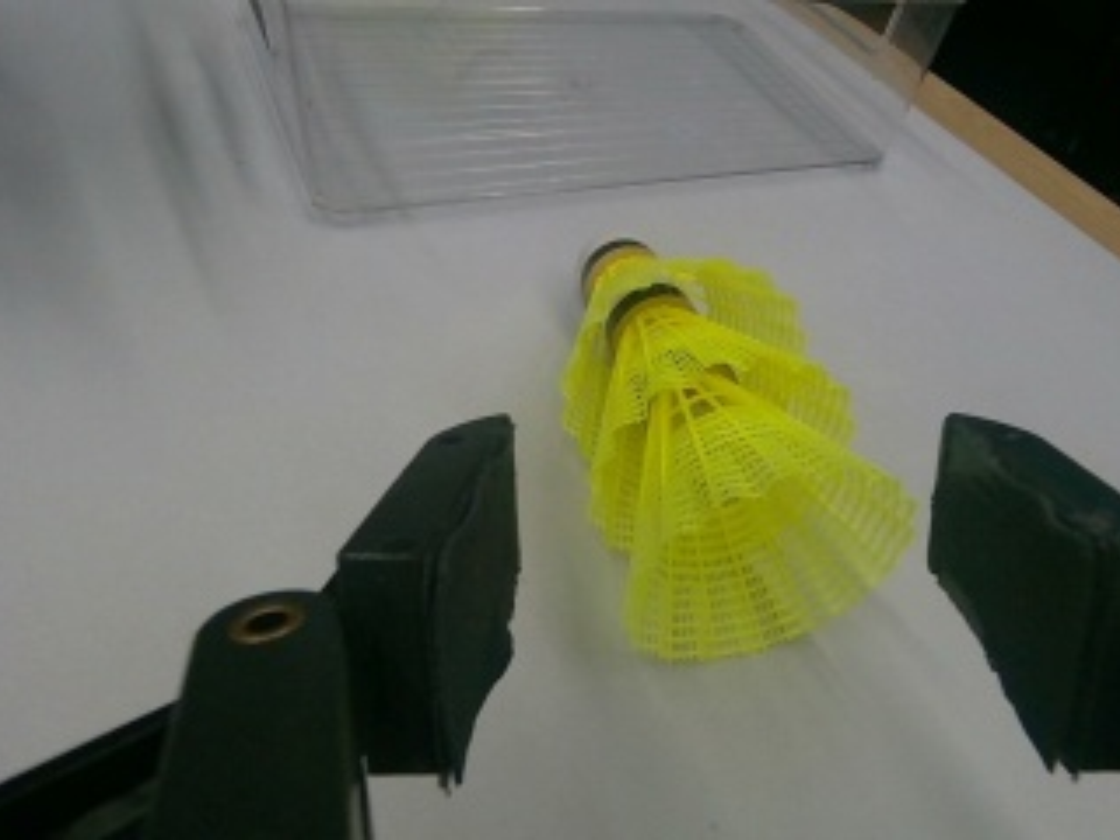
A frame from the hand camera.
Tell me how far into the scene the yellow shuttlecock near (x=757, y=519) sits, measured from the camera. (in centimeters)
It's 19.5 cm away.
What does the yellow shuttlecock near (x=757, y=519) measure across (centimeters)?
My estimate is 6.1 cm.
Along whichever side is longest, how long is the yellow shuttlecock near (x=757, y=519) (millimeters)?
Probably 99 mm.
